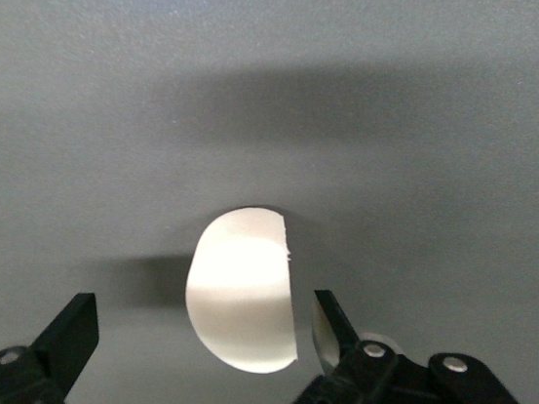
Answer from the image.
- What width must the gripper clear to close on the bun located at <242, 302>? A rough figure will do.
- 4 centimeters
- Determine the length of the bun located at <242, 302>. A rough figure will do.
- 6 centimeters
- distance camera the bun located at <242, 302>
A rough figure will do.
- 14 centimeters
